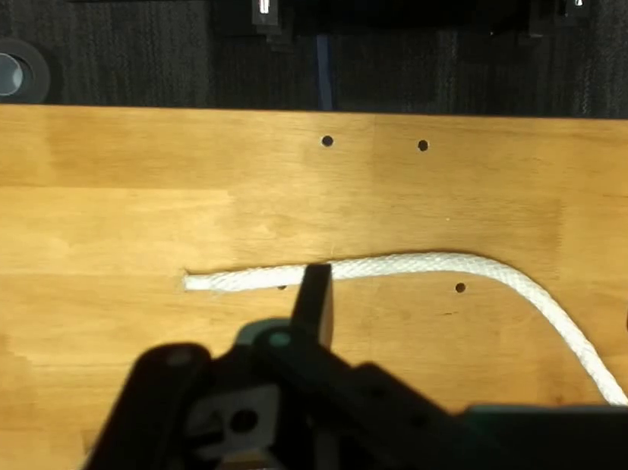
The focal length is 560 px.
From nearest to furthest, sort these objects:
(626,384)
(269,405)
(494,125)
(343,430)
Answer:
(343,430), (269,405), (494,125), (626,384)

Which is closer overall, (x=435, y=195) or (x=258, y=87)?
(x=435, y=195)

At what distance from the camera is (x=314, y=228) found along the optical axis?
486 mm

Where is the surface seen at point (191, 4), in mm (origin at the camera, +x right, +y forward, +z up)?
(-245, 1166, 471)

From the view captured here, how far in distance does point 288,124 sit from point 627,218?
30.6 cm

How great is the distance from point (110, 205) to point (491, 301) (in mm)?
341

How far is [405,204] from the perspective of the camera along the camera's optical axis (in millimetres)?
474

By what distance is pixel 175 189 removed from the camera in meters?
0.487

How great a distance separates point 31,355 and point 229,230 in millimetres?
215

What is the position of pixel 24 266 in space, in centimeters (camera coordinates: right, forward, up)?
(-24.6, 51.5, -2.7)

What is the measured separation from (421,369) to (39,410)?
0.352 metres

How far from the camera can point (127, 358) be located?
0.529 metres

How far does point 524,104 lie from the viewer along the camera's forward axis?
117.4 centimetres

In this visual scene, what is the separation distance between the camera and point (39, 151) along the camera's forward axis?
489 millimetres

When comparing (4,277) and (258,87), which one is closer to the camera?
(4,277)

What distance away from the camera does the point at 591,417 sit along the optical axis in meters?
0.091

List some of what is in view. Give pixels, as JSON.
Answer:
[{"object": "rope", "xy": [424, 263]}]

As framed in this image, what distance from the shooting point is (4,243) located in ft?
1.676
